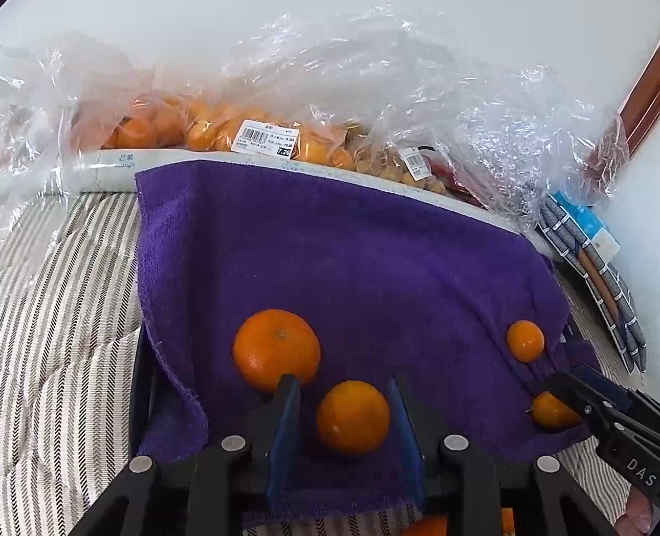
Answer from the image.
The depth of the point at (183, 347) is twelve centimetres.
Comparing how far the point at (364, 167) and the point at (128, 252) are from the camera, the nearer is the point at (128, 252).
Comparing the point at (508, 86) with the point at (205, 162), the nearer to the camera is the point at (205, 162).
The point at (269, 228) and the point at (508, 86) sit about thirty centimetres from each other.
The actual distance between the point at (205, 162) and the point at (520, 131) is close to thirty-three centimetres.
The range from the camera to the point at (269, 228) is twenty-one centimetres.
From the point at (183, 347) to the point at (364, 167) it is twenty-four centimetres.
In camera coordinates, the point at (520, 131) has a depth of twenty-nine centimetres.
